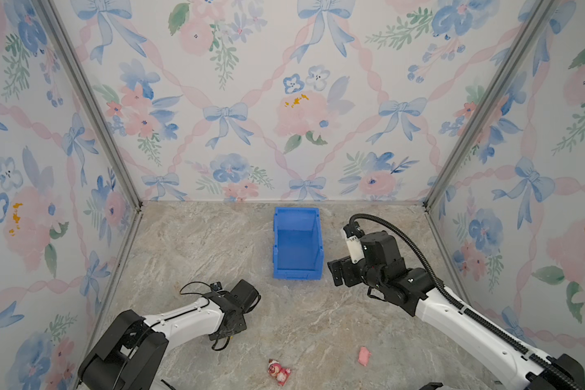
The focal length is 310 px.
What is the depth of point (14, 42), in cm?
65.8
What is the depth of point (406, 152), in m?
1.08
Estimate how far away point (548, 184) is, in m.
0.74
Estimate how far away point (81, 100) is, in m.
0.89
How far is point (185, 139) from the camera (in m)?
1.04
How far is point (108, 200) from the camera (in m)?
1.06
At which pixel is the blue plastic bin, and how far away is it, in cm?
(292, 226), 110.9 cm
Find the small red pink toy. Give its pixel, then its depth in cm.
(282, 374), 79.5 cm
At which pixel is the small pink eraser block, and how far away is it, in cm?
(364, 355), 83.7 cm
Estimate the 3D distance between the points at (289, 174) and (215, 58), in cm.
47.0
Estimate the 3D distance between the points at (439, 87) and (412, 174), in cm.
32.0
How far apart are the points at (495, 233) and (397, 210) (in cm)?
34.7
